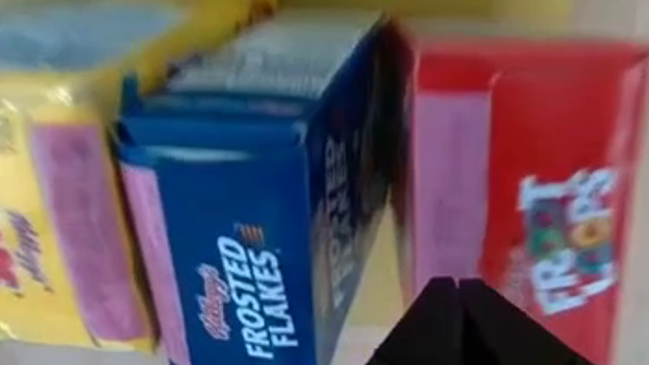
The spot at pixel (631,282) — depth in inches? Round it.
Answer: about 10 in
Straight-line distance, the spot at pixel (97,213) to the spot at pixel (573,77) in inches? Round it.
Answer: about 4 in
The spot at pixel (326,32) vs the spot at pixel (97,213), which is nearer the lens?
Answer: the spot at pixel (97,213)
